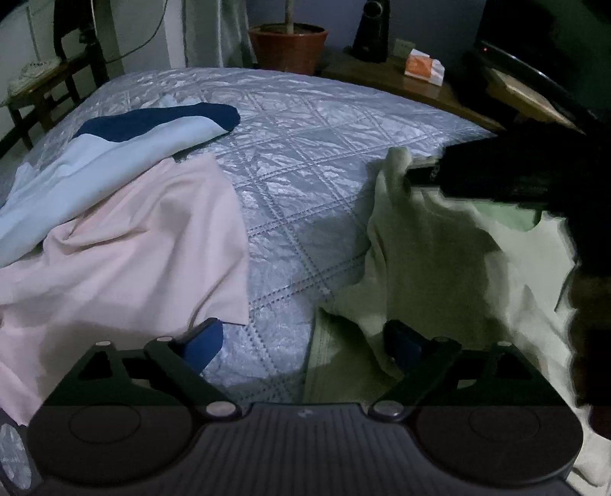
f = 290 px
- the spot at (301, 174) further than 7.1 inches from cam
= Yes.
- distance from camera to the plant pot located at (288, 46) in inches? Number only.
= 25.8
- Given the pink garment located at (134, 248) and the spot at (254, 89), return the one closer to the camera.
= pink garment located at (134, 248)
